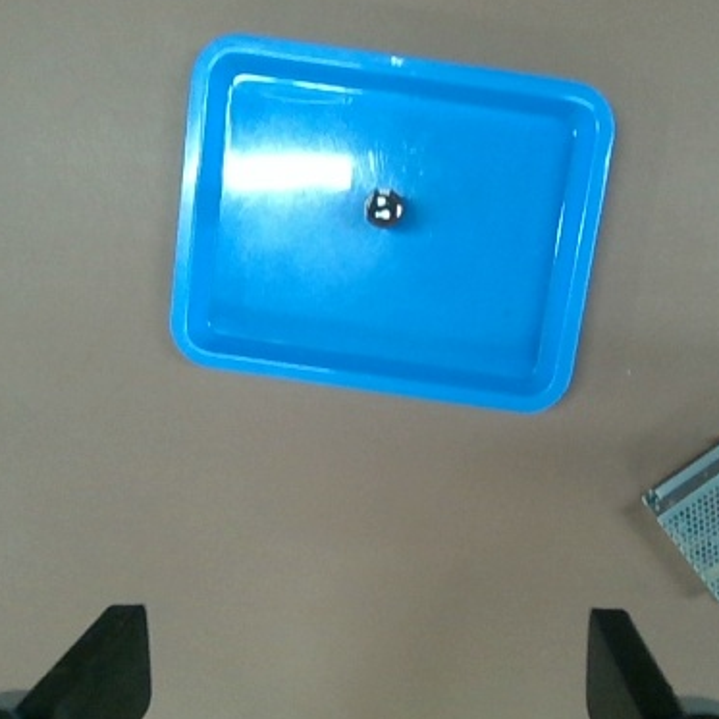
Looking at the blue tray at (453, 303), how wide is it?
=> 33.5 cm
